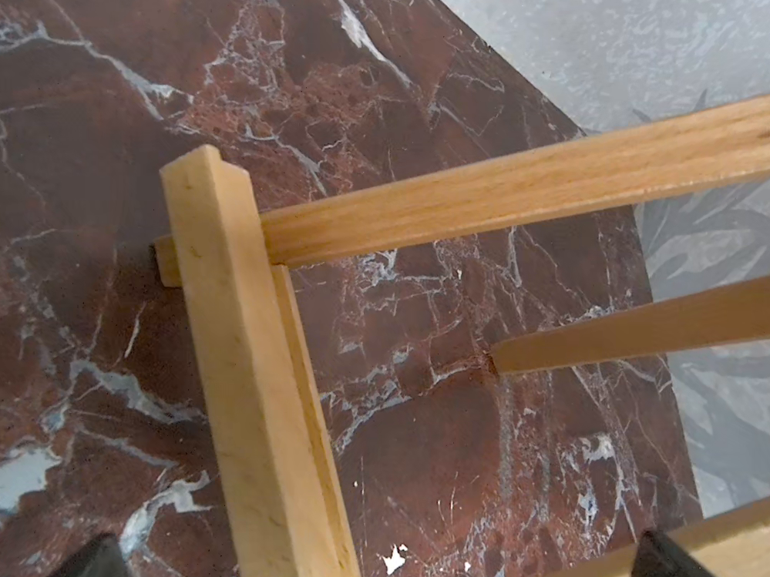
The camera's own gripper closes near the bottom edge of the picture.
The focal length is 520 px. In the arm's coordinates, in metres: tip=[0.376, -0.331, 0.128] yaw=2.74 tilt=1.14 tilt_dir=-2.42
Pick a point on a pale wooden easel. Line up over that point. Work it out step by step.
Pale wooden easel: at (267, 447)
Where the gripper would land: (136, 558)
Gap right in the picture ≈ 0.010 m
Gap up in the picture ≈ 0.027 m
Picture right, in the arm's axes = (cos(yaw), sin(yaw)) = (cos(2.74), sin(2.74)) = (-0.920, 0.391)
Picture up, in the arm's axes = (-sin(yaw), cos(yaw)) = (-0.391, -0.920)
Move = gap right * picture right + gap up * picture up = 0.010 * (-0.920, 0.391) + 0.027 * (-0.391, -0.920) = (-0.020, -0.021) m
Goal = tip + move = (0.376, -0.331) + (-0.020, -0.021) = (0.356, -0.352) m
Length of the move = sqrt((-0.020)^2 + (-0.021)^2) = 0.029 m
Lined up already (within 0.02 m)? 0.029 >= 0.02, so no
